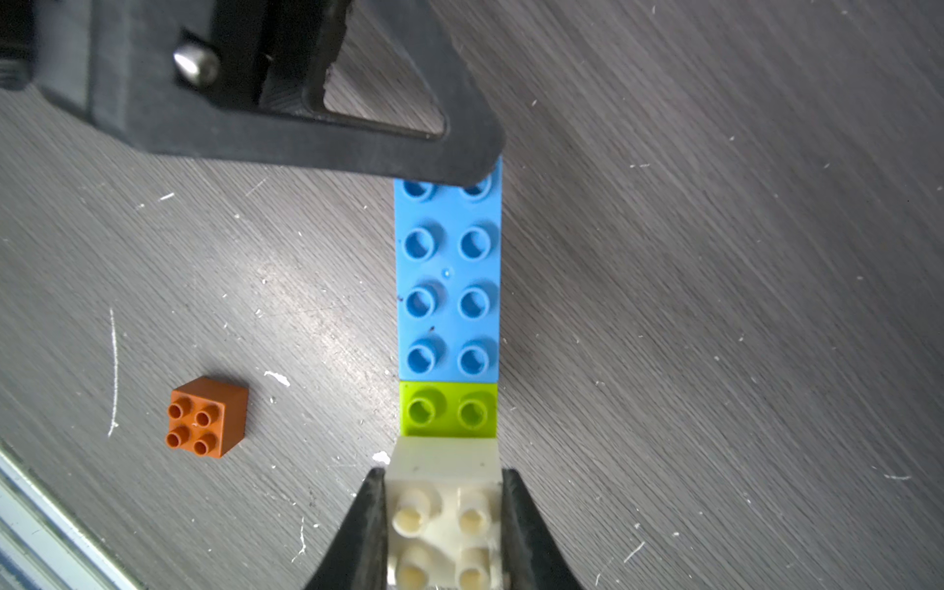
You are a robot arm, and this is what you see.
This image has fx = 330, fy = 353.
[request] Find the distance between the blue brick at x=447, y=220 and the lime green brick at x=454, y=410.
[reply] Approximately 5.1 centimetres.
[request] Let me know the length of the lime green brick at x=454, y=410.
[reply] Approximately 2.8 centimetres.
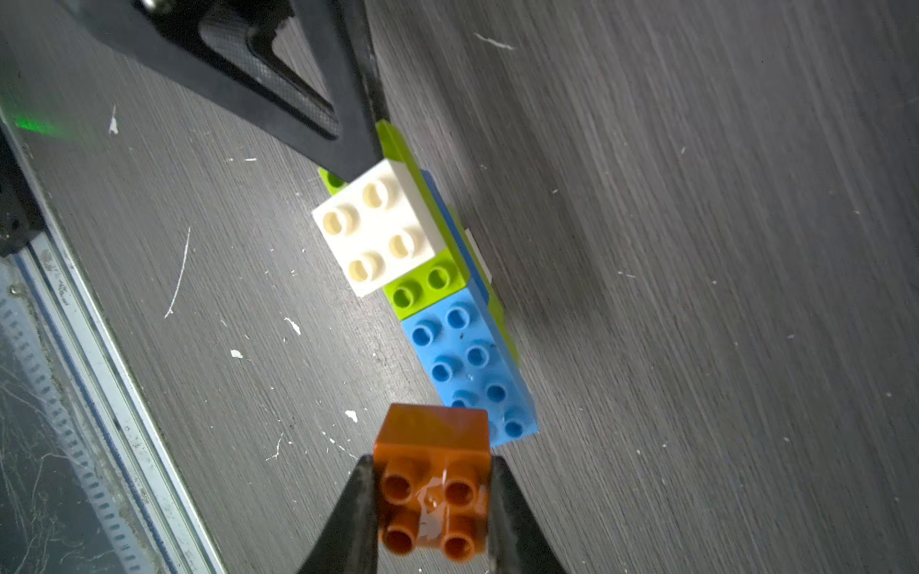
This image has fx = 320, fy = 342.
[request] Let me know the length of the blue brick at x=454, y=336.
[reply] Approximately 5.8 centimetres.
